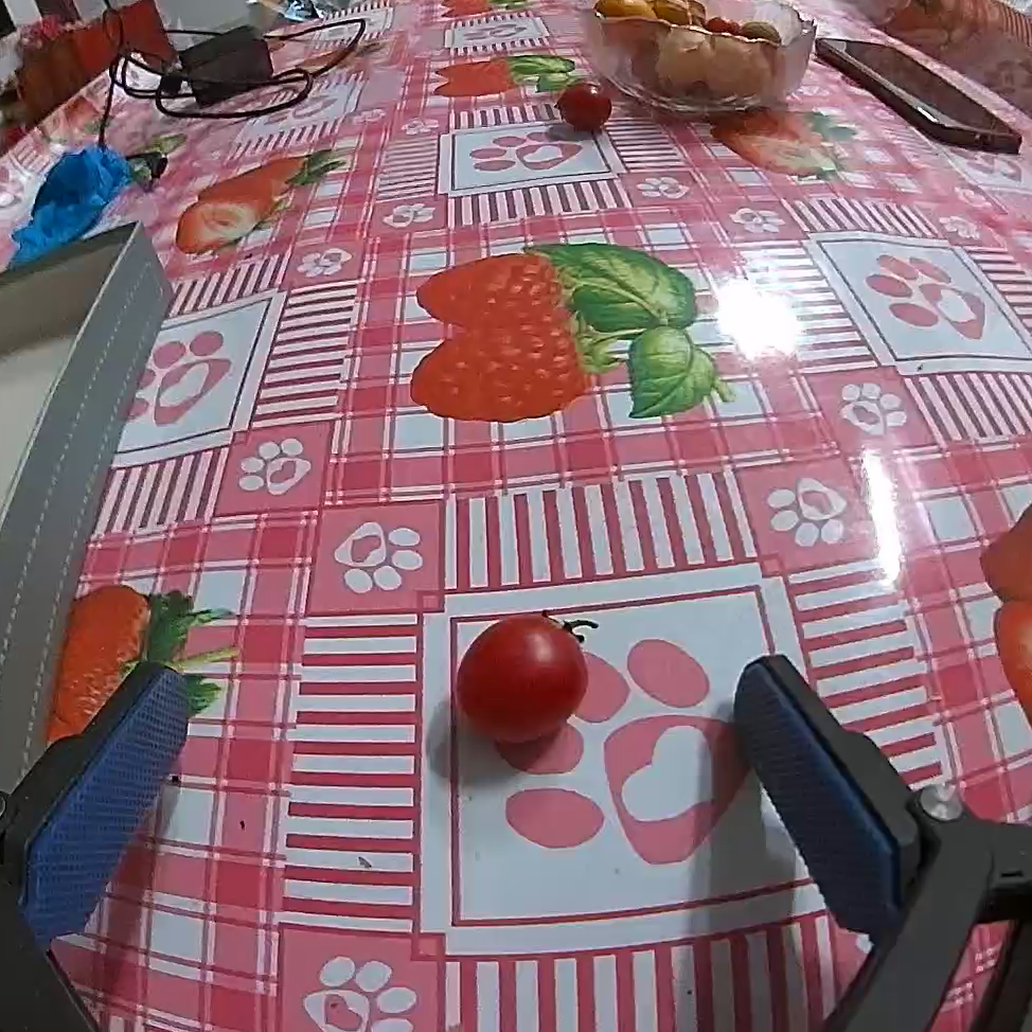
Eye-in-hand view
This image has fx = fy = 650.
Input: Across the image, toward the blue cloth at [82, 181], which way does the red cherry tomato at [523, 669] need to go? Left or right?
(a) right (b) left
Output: b
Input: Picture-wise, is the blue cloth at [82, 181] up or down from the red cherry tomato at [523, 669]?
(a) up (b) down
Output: a
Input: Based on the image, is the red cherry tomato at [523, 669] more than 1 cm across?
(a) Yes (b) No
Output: a
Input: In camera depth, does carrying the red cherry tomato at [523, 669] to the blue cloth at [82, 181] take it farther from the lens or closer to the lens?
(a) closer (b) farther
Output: b
